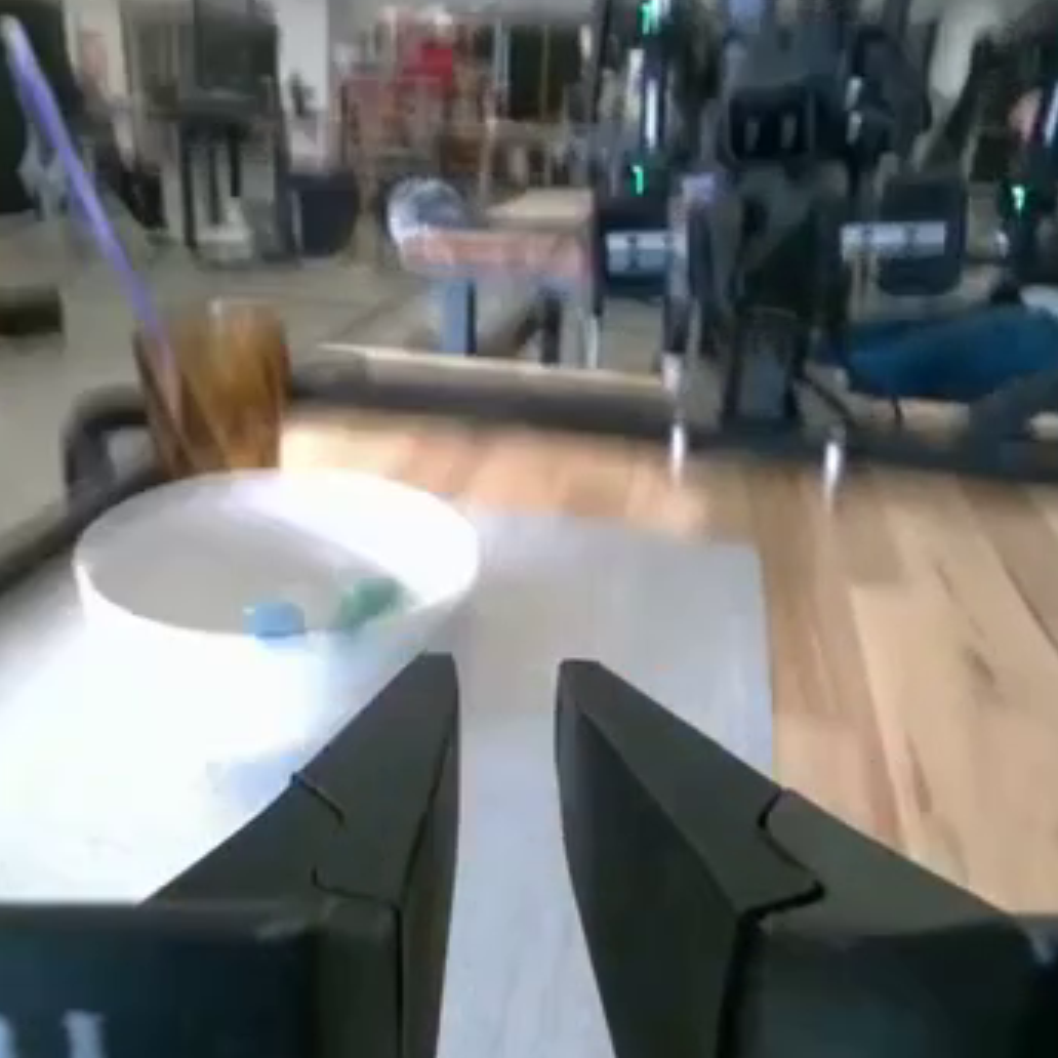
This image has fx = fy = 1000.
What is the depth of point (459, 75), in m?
4.214
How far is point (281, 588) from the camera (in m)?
0.467
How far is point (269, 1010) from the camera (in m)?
0.035
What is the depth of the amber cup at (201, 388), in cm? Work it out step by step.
True span: about 8.4 cm
Opposite edges: (146, 395), (287, 378)
Span in pixels = sqrt((287 - 146)^2 + (395 - 378)^2) = 142 px
Depth = focal length * true span / span in pixels = 1000 * 8.4 / 142 = 59.2 cm
